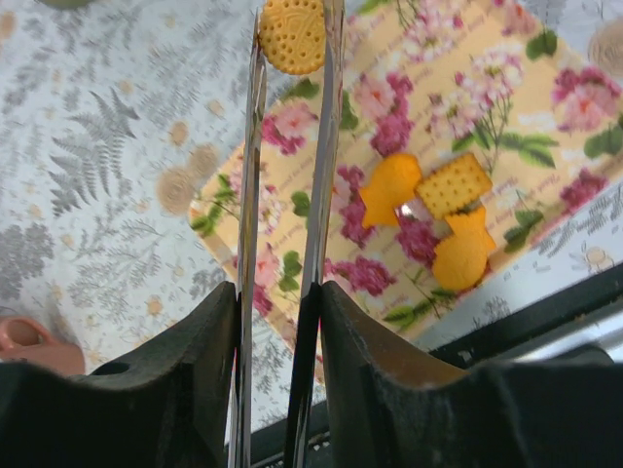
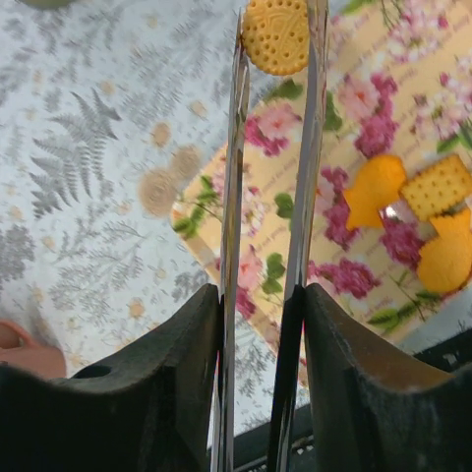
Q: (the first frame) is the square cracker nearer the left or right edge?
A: right
